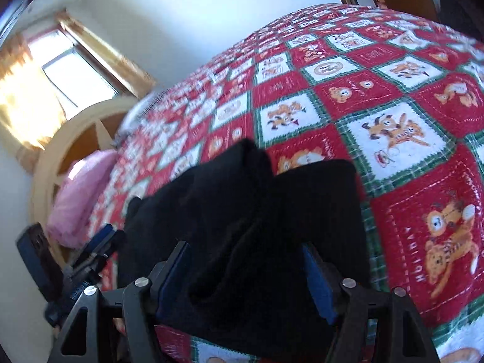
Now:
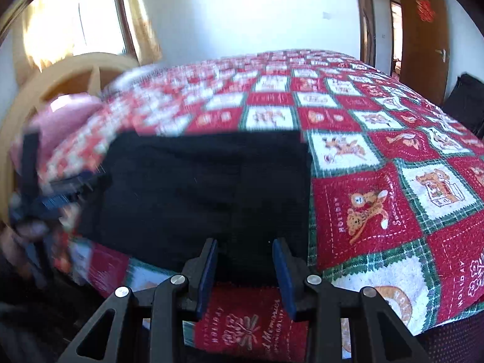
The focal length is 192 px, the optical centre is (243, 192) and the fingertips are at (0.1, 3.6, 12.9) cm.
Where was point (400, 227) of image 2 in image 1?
out of view
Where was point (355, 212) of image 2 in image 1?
[435, 246]
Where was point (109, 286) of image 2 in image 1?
[179, 355]
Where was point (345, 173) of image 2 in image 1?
[410, 178]
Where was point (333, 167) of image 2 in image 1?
[392, 172]
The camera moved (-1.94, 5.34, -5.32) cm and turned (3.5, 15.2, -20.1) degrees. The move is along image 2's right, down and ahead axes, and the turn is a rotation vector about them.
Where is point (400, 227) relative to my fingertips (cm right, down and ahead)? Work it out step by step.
Same point in image 1: out of view, so can't triangulate
Estimated depth ≈ 10.9 cm
Right of the camera ≈ 12.1 cm
Down from the camera ≈ 2.7 cm
From the fingertips = (right, down, depth) − fingertips = (12.1, 2.7, 10.9) − (0.1, 3.6, 12.9) = (12.0, -0.9, -2.0) cm
Between the fingers? no
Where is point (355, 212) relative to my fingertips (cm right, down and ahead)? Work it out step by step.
Same point in image 1: (435, 246)
Lens distortion: too large to triangulate
Estimated depth ≈ 13.9 cm
Right of the camera ≈ 9.3 cm
Down from the camera ≈ 1.7 cm
From the fingertips = (right, down, depth) − fingertips = (9.3, 1.7, 13.9) − (0.1, 3.6, 12.9) = (9.2, -1.9, 1.0) cm
Between the fingers? no
